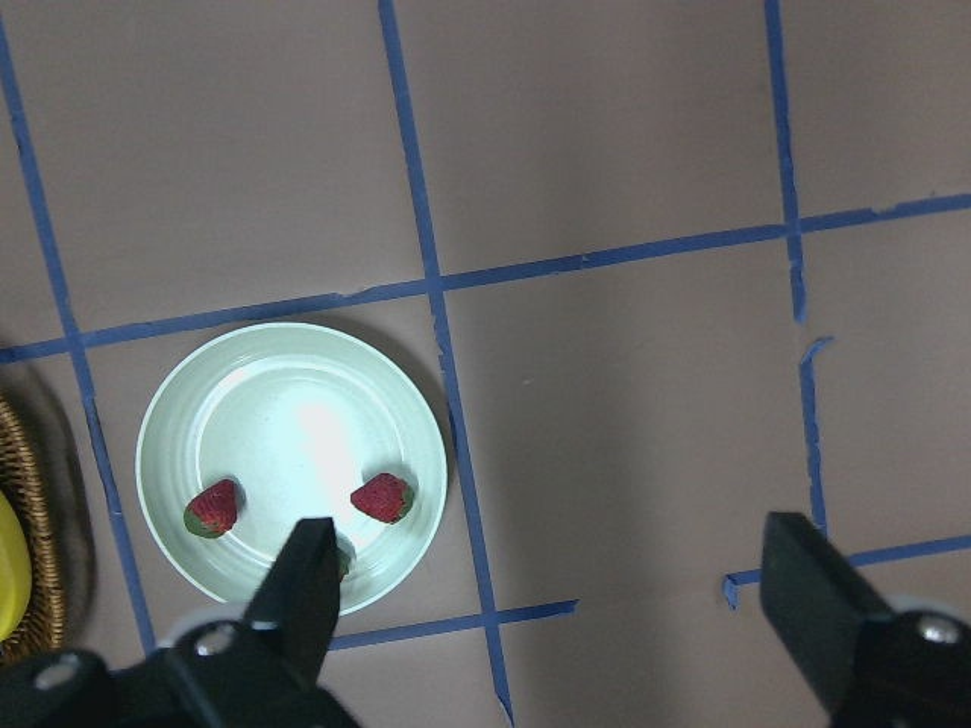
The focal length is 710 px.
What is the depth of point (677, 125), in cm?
45.5
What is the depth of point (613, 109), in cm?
45.2
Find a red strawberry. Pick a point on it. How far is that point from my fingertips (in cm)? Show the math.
Where the fingertips would meet: at (549, 533), depth ≈ 15.9 cm
Red strawberry: at (386, 496), depth ≈ 45.2 cm
Forward = object depth - fingertip depth = 45.2 - 15.9 = 29.3 cm
Right of the fingertips ≈ -8.3 cm
Down from the fingertips ≈ 4.7 cm
Total distance = √(forward² + right² + down²) = √(29.3² + (-8.3)² + 4.7²) = 30.8 cm
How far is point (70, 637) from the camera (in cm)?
49.1
